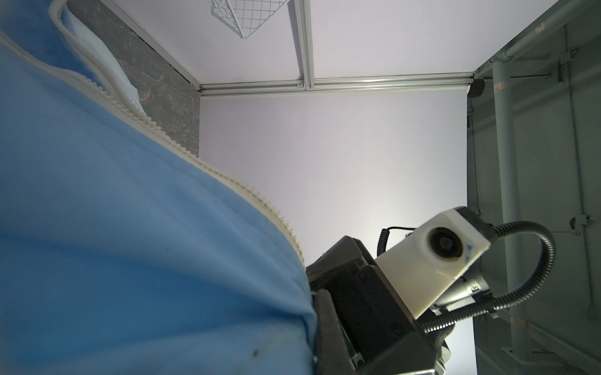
(1) camera to the point at (202, 105) longer than camera to the point at (553, 341)? (Y/N)
Solution: N.
(2) Determine whether the point at (241, 117) is positioned at a distance of less than 37 centimetres from the camera. (Y/N)
Solution: N.
(3) Tell me how far into the scene the point at (251, 101) sits, measured from the camera.
Solution: 77.6 centimetres from the camera.
